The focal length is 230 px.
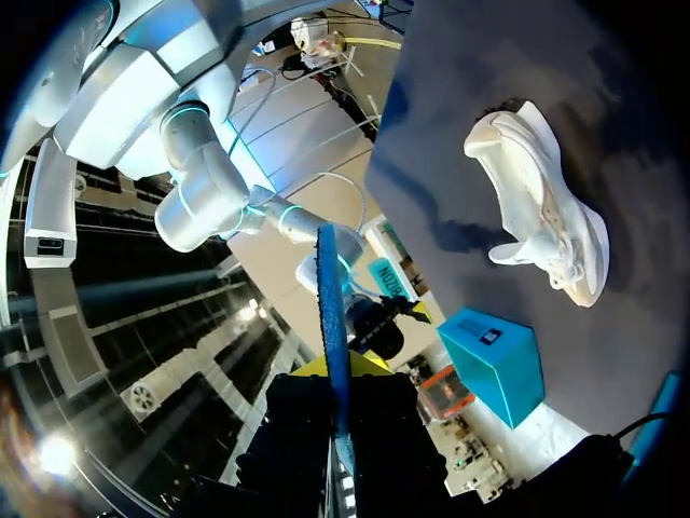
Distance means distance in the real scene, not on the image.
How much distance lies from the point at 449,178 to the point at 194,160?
51.8 centimetres

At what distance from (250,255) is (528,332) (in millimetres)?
2242

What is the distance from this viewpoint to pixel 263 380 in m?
5.762

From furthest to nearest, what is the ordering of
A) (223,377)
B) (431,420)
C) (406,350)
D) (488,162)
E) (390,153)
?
(223,377) → (431,420) → (406,350) → (390,153) → (488,162)

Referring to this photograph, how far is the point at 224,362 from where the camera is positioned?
15.596ft

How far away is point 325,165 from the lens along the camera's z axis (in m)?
2.125

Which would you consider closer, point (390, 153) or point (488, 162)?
point (488, 162)

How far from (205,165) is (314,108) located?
2.354 m

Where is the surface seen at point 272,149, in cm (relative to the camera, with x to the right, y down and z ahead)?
(-74.1, -119.9, 208.4)

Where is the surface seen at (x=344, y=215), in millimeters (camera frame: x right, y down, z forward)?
(12, -484, 2218)

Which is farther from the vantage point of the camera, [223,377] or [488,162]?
[223,377]

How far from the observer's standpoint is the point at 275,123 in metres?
2.055

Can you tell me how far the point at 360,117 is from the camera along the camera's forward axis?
207.3 cm

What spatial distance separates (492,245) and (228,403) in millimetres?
5726

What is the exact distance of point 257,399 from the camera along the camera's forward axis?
5041 millimetres

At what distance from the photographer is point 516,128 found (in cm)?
15.3

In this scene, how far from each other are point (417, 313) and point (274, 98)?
2.733m

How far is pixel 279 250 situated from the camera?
219.2cm

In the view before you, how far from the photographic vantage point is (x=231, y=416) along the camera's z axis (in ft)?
12.789

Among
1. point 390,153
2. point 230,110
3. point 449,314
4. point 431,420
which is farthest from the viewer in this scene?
point 431,420

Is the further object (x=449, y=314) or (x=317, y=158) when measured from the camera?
(x=317, y=158)

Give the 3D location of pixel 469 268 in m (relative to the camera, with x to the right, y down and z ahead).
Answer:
(0.358, 0.011, 0.578)

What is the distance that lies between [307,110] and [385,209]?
190.6 cm
